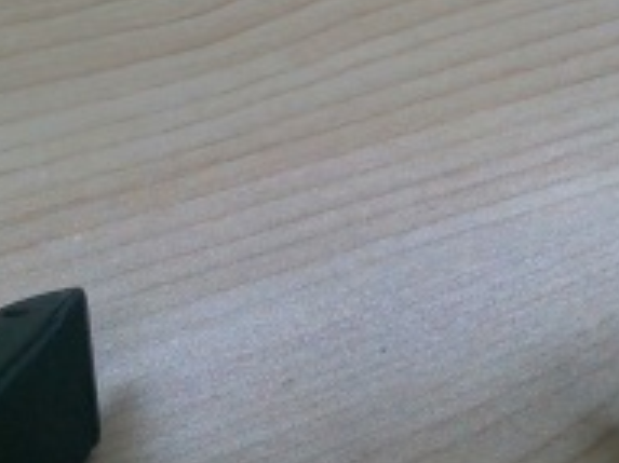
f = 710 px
Q: The spot at pixel column 367, row 40 — depth?
A) 14.9 centimetres
B) 26.8 centimetres
C) 48.3 centimetres
A: A) 14.9 centimetres
Q: I'd like the distance from the camera to the spot at pixel column 617, row 422.
A) 10.8 centimetres
B) 6.4 centimetres
A: A) 10.8 centimetres
Q: Distance of the spot at pixel column 481, row 69 relative to the spot at pixel column 487, row 412?
A) 7.1 centimetres
B) 3.8 centimetres
A: A) 7.1 centimetres
Q: Give the depth of the spot at pixel column 539, row 147 relative to the camera.
A) 27.5 centimetres
B) 13.5 centimetres
A: B) 13.5 centimetres
Q: Measure how far the spot at pixel column 367, row 40 and the spot at pixel column 539, row 147 are from each other.
A) 4.1 centimetres
B) 2.9 centimetres
A: A) 4.1 centimetres
